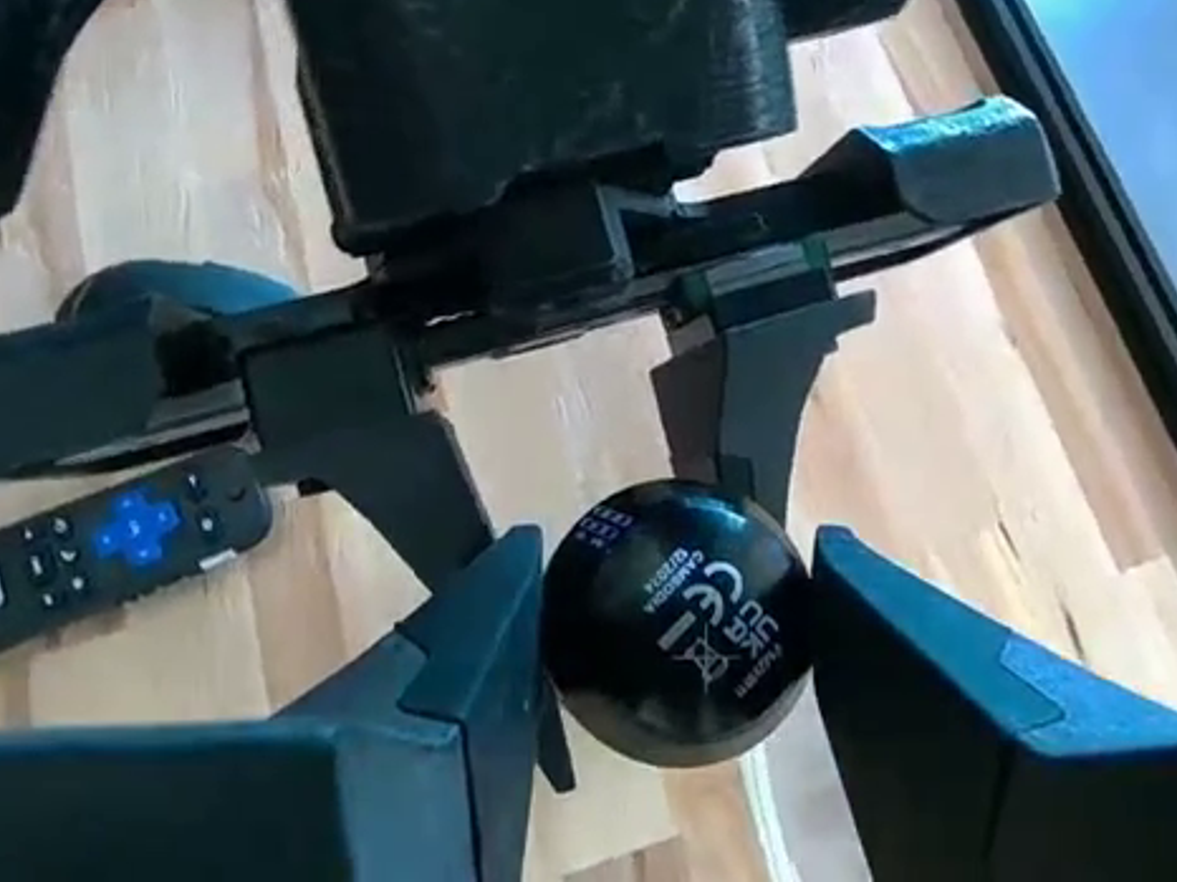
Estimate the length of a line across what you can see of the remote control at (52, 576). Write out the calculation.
Physical size ~ 4.0 cm
Edge pixels: (31, 519), (70, 621)
Size in pixels = sqrt((70 - 31)**2 + (621 - 519)**2) = 109 px
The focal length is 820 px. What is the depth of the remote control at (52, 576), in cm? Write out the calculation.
Distance from the camera = focal length * physical size / size in pixels = 820 * 4.0 / 109 = 30.1 cm
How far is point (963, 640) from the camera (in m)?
0.072
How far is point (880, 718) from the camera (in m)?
0.081
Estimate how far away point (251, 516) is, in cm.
29.7
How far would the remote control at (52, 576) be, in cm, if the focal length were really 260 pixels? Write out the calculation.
Distance from the camera = focal length * physical size / size in pixels = 260 * 4.0 / 109 = 9.5 cm
